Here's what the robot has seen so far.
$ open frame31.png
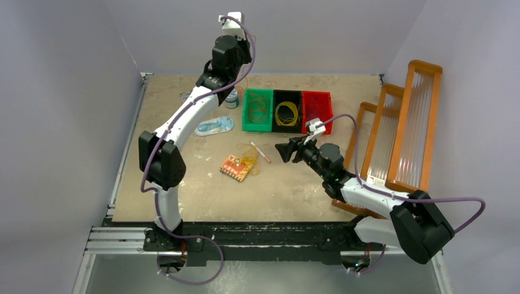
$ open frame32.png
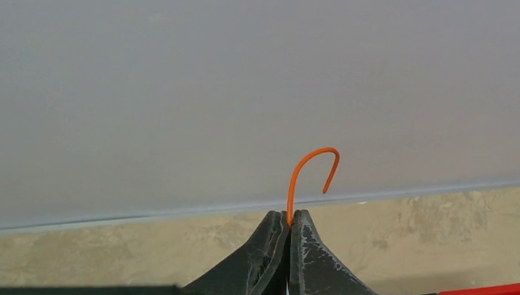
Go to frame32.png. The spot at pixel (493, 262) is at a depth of 52 centimeters.
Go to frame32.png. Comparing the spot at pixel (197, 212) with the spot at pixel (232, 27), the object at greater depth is the spot at pixel (197, 212).
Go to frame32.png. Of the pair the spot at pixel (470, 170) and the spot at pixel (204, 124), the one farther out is the spot at pixel (470, 170).
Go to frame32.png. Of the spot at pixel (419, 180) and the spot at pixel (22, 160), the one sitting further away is the spot at pixel (419, 180).
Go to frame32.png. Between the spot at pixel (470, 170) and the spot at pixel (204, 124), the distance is 42 centimeters.
